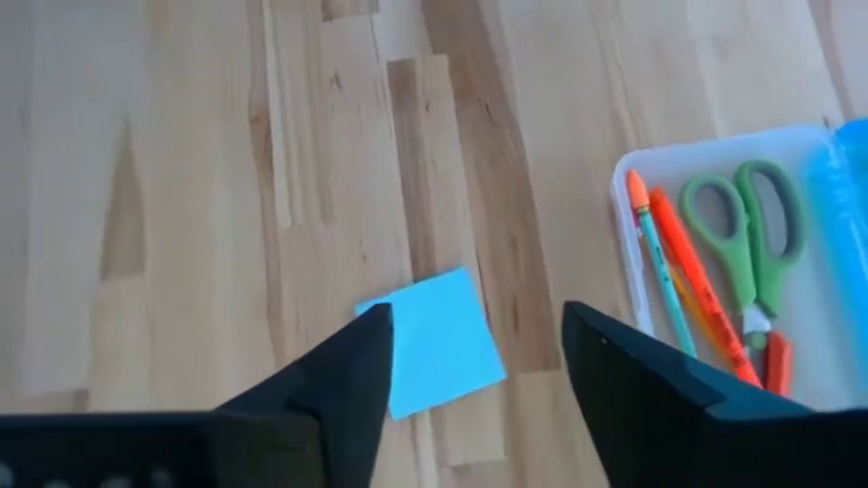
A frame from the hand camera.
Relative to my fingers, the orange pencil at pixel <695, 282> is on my right.
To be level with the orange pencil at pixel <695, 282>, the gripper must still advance 6 inches.
